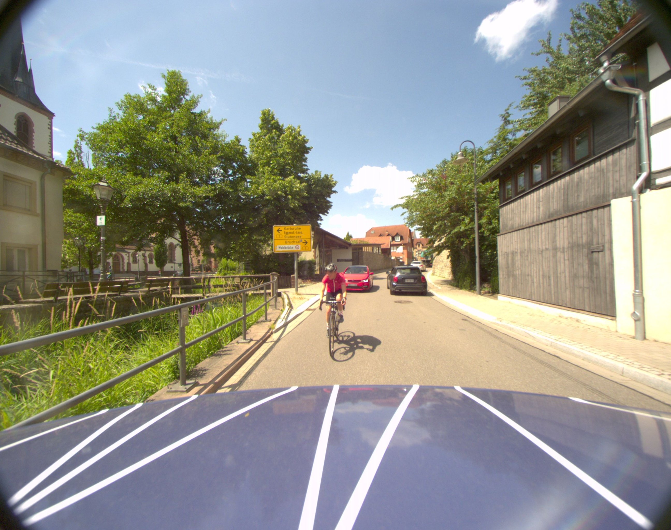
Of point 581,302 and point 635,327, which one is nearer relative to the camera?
point 635,327

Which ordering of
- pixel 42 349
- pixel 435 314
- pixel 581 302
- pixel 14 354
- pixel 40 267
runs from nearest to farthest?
pixel 14 354 < pixel 42 349 < pixel 581 302 < pixel 435 314 < pixel 40 267

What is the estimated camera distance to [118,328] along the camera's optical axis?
6800mm

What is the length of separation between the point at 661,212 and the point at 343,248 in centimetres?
2408

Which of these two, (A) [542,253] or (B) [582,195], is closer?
(B) [582,195]

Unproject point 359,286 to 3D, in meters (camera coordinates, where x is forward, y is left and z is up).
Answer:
(12.30, -1.17, -1.00)

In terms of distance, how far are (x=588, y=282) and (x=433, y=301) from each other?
18.6 ft

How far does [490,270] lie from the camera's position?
12.8m

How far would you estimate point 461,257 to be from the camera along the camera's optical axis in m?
14.6

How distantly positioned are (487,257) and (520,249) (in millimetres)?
6069

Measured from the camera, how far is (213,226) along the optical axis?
773 inches

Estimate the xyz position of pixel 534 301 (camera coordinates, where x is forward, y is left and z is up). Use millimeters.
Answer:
(6810, -5712, -992)

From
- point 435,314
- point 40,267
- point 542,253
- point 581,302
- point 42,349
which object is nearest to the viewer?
point 42,349

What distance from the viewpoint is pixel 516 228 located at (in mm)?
7908

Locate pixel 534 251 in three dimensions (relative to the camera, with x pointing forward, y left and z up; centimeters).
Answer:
(677, -568, 46)

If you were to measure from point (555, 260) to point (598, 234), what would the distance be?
1.30 m

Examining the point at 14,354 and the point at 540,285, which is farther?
the point at 540,285

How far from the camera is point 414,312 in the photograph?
27.2ft

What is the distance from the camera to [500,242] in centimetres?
867

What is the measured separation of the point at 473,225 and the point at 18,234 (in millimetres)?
20561

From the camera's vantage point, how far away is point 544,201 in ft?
21.4

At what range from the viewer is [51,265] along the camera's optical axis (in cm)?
1146

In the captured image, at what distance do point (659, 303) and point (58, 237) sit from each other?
822 inches
